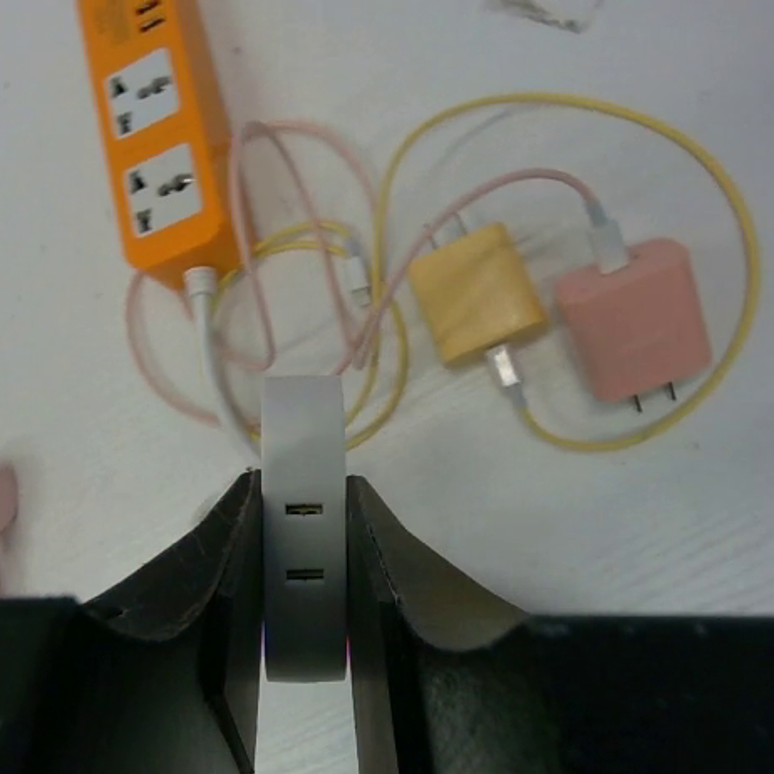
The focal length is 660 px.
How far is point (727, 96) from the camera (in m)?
0.24
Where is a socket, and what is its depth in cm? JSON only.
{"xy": [161, 183], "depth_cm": 27.5}
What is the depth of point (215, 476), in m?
0.30
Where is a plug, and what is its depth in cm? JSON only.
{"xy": [635, 319], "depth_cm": 21.4}
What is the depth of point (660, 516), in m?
0.24
